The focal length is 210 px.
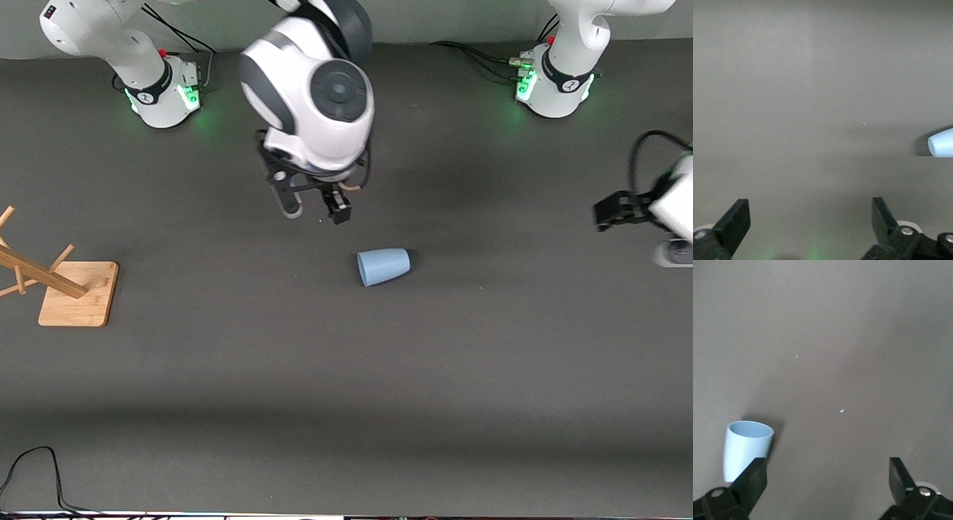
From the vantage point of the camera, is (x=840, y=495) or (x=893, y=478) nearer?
(x=893, y=478)

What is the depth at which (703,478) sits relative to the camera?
0.426 meters

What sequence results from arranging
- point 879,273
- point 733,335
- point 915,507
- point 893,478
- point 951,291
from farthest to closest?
point 951,291, point 879,273, point 733,335, point 893,478, point 915,507

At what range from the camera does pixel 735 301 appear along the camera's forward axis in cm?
40.8

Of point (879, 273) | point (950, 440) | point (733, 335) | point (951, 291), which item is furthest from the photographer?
point (950, 440)

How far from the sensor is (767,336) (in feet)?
1.388

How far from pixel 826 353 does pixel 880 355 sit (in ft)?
0.405

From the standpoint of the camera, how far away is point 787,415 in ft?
1.450

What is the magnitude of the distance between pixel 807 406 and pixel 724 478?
0.220m

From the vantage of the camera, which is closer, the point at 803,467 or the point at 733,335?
the point at 733,335

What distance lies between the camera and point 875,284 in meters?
0.448

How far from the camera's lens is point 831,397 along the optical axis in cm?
45.3

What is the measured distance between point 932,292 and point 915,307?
56mm

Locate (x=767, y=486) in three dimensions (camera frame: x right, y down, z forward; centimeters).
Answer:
(-11.5, 20.3, 44.8)

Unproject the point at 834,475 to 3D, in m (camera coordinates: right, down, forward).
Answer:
(0.025, 0.193, 0.469)

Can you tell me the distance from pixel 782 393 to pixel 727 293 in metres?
0.214

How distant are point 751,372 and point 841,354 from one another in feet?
0.616

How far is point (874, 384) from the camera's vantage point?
0.466 meters

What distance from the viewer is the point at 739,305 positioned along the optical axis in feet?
1.345

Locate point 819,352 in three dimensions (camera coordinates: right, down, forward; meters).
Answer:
(-0.008, -0.079, 0.441)

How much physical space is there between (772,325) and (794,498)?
0.368 m

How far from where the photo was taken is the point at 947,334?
48.6 cm

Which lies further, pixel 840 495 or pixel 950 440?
pixel 950 440
